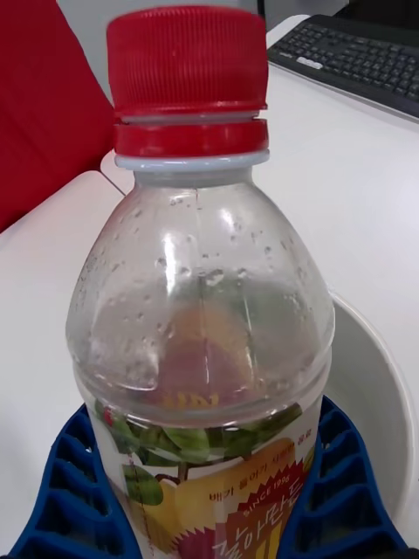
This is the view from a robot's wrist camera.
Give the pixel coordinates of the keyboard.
column 349, row 52
